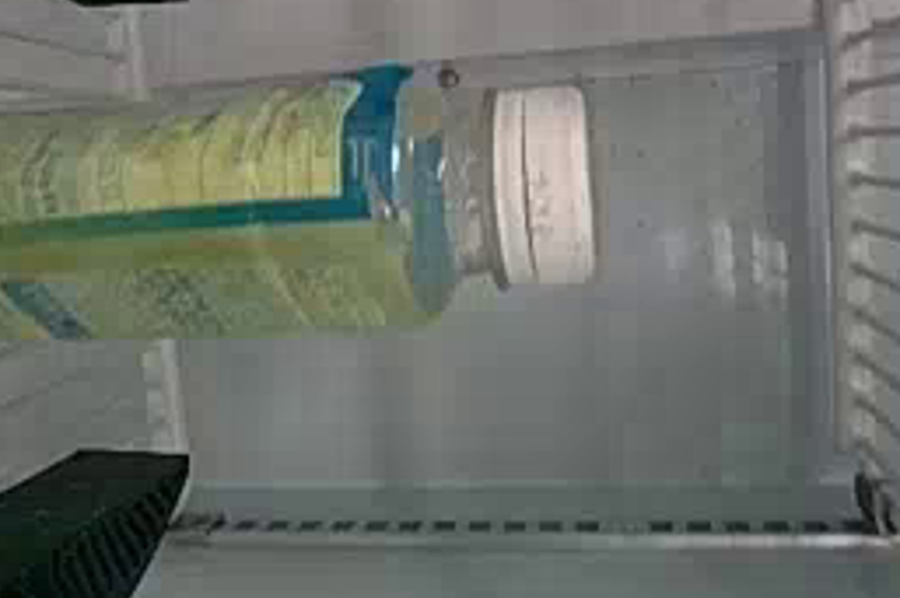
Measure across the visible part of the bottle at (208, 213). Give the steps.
Real span: about 4.7 cm
Opposite edges: (199, 103), (218, 333)
Span in pixels = sqrt((218 - 199)^2 + (333 - 103)^2) = 231 px
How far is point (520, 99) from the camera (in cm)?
14.6
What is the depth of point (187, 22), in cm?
32.1
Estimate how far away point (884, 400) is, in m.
0.290
